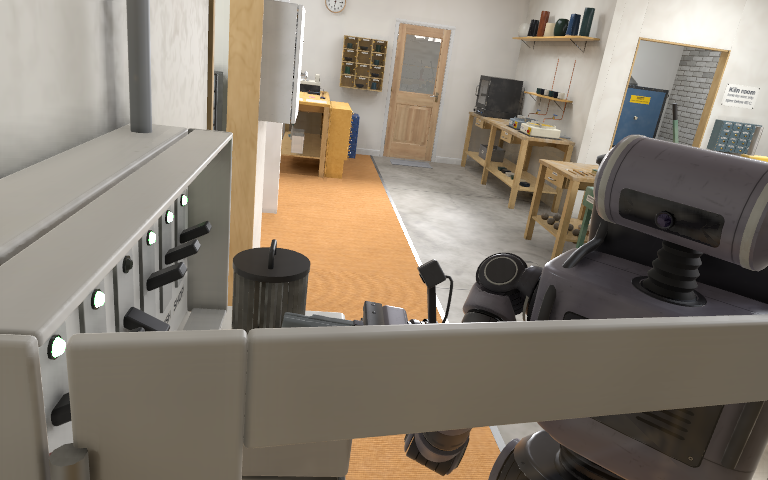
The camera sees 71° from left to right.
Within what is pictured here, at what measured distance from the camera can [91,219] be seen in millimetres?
338

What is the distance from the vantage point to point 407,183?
6983 millimetres

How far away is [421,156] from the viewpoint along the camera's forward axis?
338.37 inches

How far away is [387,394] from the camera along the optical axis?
0.853 feet

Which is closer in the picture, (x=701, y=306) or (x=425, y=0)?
(x=701, y=306)

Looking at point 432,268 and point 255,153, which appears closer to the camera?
point 432,268

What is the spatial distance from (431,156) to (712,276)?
25.946 ft

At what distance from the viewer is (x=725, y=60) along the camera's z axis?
5946 mm

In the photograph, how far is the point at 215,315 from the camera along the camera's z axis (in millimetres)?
747

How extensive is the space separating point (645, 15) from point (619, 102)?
0.908 meters

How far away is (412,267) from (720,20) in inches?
179.11

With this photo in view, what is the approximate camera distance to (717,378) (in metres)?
0.325

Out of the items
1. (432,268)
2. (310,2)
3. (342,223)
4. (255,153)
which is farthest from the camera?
(310,2)

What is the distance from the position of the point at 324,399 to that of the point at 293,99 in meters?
2.067

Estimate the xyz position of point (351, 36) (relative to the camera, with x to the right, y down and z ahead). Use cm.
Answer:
(-46.6, -291.7, 767.8)

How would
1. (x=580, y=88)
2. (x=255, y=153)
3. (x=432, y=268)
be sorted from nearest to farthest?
(x=432, y=268)
(x=255, y=153)
(x=580, y=88)

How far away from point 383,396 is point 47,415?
0.759ft

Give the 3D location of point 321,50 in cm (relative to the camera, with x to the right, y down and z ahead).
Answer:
(-91.9, -278.6, 787.6)

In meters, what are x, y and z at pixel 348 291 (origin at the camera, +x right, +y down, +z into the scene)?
(-0.244, 0.354, 3.680)

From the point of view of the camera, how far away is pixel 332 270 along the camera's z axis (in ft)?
13.078

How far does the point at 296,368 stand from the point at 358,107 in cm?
825.4

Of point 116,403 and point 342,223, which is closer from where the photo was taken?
point 116,403

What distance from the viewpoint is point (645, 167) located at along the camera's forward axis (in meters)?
0.714
